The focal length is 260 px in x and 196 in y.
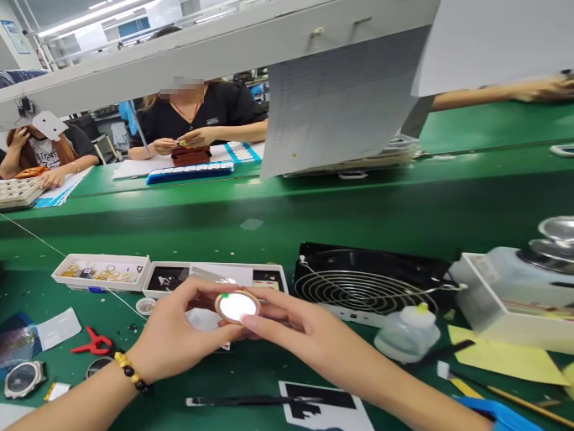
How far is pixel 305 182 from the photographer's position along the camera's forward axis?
792 millimetres

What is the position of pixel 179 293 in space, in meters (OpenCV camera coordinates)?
(-0.095, 0.108, 0.263)

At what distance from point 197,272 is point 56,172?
2.701 feet

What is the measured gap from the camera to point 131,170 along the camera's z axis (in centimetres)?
83.3

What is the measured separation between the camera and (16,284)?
352 millimetres

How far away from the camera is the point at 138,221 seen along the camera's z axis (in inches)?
40.55

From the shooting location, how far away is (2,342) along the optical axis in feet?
0.868

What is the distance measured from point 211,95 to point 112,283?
0.916 m

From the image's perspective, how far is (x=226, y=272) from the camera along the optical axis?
1.418 feet

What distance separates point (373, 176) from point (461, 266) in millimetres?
383

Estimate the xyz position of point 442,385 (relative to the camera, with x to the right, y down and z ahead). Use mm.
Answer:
(129, 216, 374)

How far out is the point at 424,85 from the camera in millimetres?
302

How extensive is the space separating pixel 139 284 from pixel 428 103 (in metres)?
0.763

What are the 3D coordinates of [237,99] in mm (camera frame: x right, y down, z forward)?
(-136, -521, 939)

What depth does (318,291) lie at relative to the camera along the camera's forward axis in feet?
1.259

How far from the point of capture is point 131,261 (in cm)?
42.6
